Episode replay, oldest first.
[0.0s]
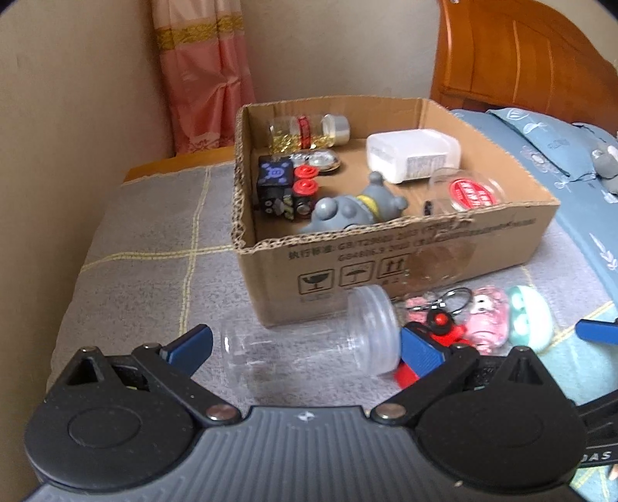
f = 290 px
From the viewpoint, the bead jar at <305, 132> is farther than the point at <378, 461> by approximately 24.6 centimetres.
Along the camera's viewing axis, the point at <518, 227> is 16.7 centimetres out.
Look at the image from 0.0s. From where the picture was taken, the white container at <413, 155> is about 24.2 centimetres away.
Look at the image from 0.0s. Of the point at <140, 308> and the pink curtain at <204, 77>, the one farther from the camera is the pink curtain at <204, 77>.
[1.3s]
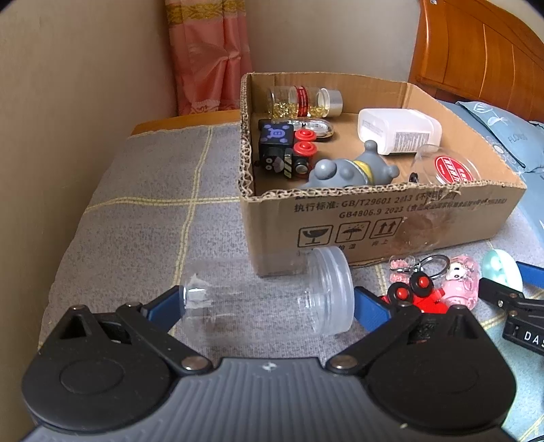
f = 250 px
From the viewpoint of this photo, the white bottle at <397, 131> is 21.7 centimetres away.
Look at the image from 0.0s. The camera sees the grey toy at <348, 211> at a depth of 18.4 centimetres.
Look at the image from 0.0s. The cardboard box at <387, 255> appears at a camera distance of 15.7 centimetres.
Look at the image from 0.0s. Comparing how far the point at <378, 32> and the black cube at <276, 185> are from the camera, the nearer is the black cube at <276, 185>.
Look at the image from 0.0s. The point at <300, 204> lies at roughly 21.6 centimetres from the camera.
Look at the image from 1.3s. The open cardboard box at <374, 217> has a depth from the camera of 13.9 centimetres.
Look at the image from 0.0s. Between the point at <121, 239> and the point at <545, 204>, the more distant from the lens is the point at <121, 239>.
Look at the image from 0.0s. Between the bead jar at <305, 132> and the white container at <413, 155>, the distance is 11.8 centimetres.
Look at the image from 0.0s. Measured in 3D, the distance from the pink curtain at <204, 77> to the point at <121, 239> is 54.6 centimetres.
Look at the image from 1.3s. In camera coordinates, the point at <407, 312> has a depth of 8.3 centimetres.
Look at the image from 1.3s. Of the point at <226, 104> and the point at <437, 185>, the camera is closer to the point at <437, 185>.
